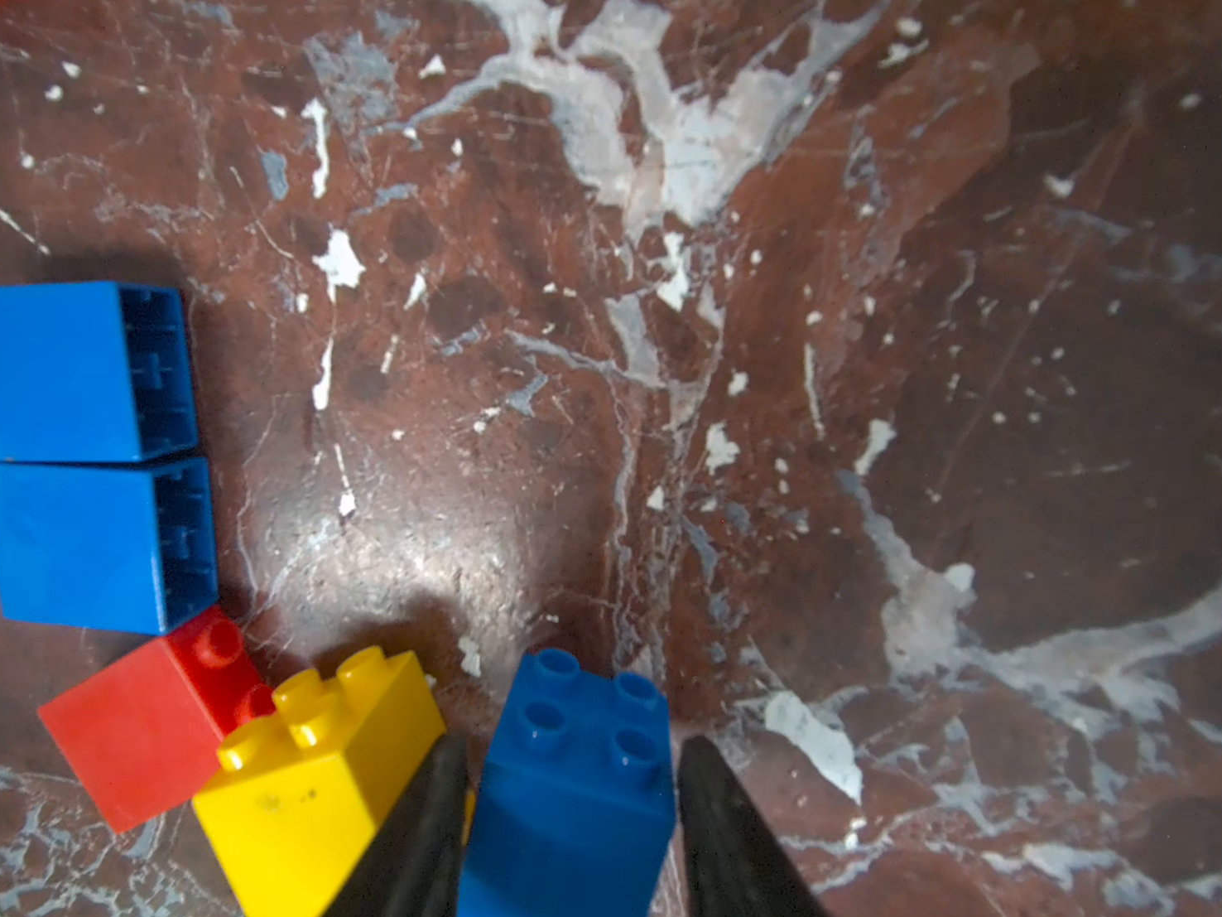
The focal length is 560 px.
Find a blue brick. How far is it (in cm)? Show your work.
Position in the image: (570, 800)
Opposite edges: (479, 786), (674, 826)
Size in pixels = sqrt((674 - 479)**2 + (826 - 786)**2) = 199 px
True size ~ 3.0 cm
Depth = focal length * true size / size in pixels = 560 * 3.0 / 199 = 8.4 cm
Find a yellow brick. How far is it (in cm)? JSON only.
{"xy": [306, 767], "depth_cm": 9.5}
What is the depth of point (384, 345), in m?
0.11
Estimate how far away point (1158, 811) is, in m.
0.11
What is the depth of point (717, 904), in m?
0.07
